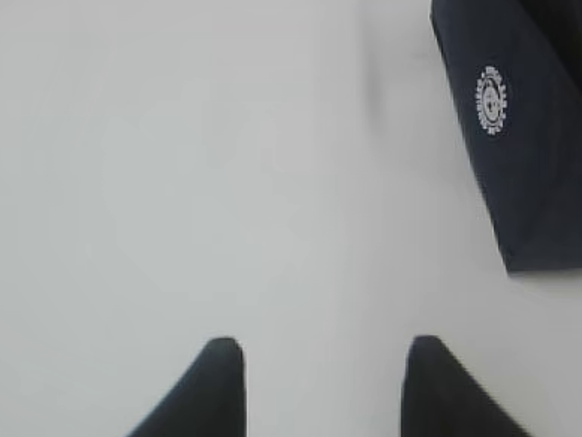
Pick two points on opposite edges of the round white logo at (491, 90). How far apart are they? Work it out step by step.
True size ~ 3.5 cm
Endpoints: (491, 66), (491, 133)
Size in pixels = 133 - 66 = 67 px
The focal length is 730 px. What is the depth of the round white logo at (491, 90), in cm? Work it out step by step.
Distance = focal length * true size / size in pixels = 730 * 3.5 / 67 = 38.1 cm
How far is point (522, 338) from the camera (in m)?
0.371
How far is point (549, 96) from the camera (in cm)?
32.0
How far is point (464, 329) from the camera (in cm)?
37.8
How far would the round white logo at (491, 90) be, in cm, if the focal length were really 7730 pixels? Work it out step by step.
Distance = focal length * true size / size in pixels = 7730 * 3.5 / 67 = 403.8 cm
